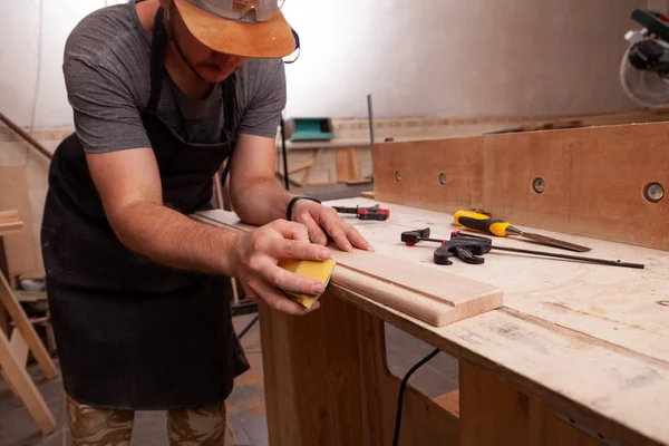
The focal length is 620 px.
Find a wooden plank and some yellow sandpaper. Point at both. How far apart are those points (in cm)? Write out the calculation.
Wooden plank: at (397, 282), depth ≈ 97.4 cm
Yellow sandpaper: at (310, 273), depth ≈ 103.2 cm
Offset across the image ≈ 13.8 cm
Depth offset = 103.2 - 97.4 = 5.8 cm
Distance = √(offset across the image² + depth offset²) = √(13.8² + 5.8²) = 15.0 cm
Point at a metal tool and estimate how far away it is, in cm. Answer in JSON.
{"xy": [484, 245], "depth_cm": 117.0}
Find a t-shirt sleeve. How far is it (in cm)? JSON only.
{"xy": [103, 107], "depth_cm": 137.6}
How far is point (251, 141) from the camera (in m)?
1.733
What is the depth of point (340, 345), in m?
1.754
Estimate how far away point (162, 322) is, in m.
1.693
